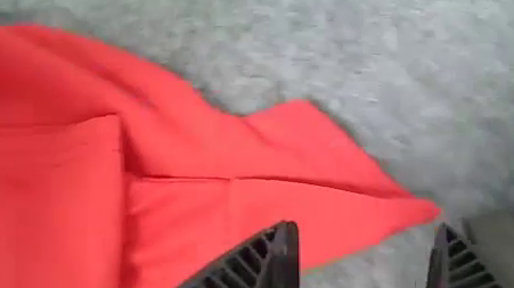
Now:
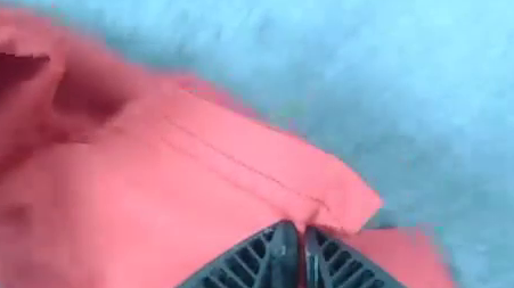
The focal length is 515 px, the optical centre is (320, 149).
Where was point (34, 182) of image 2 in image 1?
out of view
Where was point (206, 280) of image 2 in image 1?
on the gripper
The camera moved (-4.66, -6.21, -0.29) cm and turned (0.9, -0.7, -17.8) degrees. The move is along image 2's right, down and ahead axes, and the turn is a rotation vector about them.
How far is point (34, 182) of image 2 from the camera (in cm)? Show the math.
Match in image 1: out of view, so can't triangulate
Estimated depth ~ 22.8 cm
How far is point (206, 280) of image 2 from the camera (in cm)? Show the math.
Match in image 1: it moves with the camera, so can't triangulate
Estimated depth ~ 10.7 cm
